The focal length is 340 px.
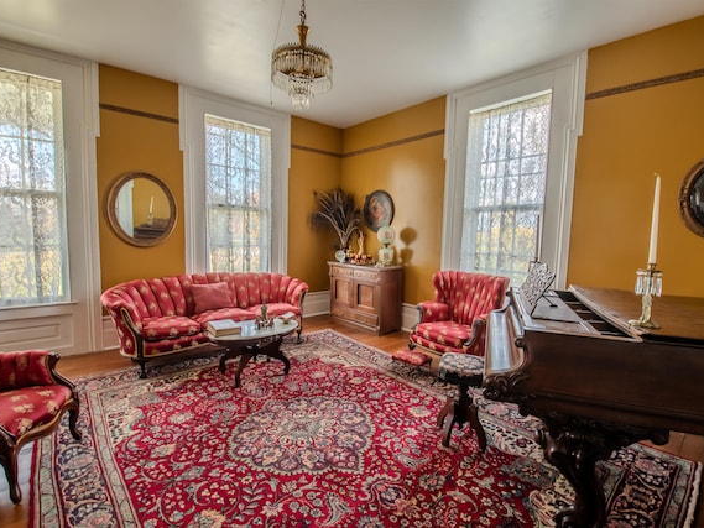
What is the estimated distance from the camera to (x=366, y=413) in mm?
2713

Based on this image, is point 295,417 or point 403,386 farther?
point 403,386

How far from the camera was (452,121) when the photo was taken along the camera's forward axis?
449 centimetres

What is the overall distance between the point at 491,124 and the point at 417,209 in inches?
56.6

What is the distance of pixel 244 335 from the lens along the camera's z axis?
3.19 m

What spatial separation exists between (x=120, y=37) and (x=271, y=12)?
1661 mm

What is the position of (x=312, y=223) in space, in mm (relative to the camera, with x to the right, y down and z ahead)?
(-677, -705, 5946)

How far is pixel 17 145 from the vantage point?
3.59 m

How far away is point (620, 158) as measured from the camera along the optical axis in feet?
10.4

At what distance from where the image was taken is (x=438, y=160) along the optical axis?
4691mm

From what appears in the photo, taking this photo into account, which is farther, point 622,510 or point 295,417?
point 295,417

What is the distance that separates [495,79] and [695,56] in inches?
69.3

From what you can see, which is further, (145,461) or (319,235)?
(319,235)

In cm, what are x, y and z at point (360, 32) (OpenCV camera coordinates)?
(8, -211, 314)

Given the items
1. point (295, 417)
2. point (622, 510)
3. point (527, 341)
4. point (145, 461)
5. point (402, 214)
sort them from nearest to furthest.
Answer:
point (527, 341) → point (622, 510) → point (145, 461) → point (295, 417) → point (402, 214)

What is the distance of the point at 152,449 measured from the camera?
2.26m

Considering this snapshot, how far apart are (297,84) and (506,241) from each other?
2.91 m

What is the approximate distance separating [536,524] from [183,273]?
14.7ft

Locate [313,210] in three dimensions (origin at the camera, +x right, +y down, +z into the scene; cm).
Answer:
(-65, -92, 594)

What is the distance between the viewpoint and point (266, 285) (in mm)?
4889

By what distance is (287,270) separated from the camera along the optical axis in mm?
5679

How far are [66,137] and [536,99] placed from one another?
518 cm

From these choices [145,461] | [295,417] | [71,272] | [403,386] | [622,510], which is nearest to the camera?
[622,510]
